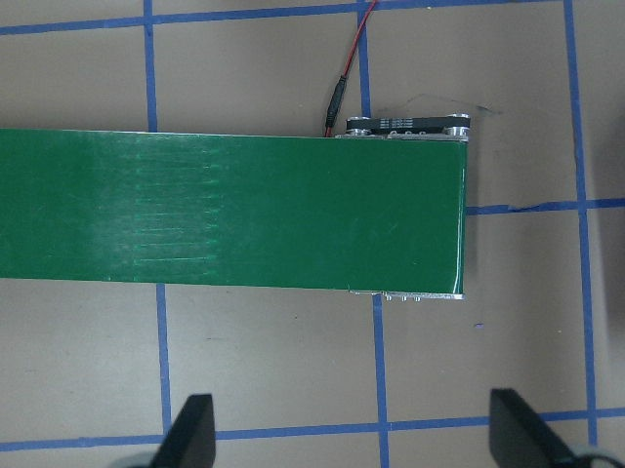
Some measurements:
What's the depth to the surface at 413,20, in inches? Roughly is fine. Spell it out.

Twenty inches.

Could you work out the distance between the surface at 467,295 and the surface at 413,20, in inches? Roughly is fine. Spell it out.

Thirteen inches.

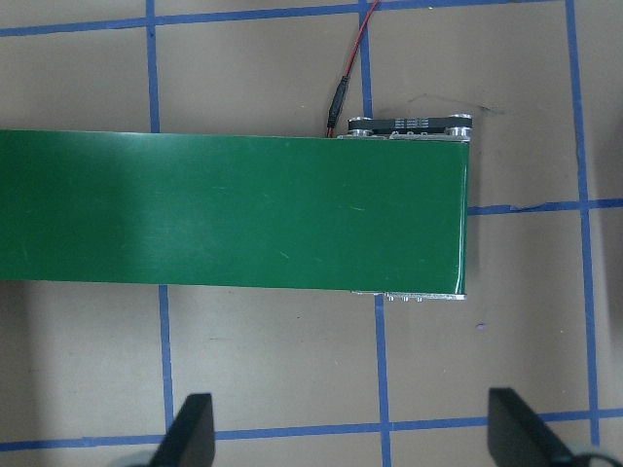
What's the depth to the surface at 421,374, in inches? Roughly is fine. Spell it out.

Twenty inches.

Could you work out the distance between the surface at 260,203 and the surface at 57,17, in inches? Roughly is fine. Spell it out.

Thirteen inches.

